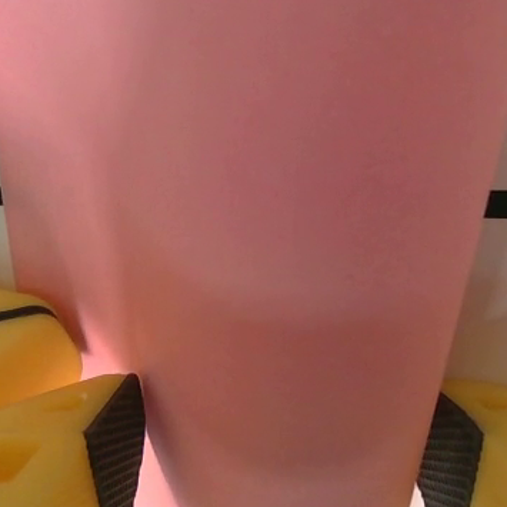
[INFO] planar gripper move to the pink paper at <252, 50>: left: 0 in, then up: 2 in
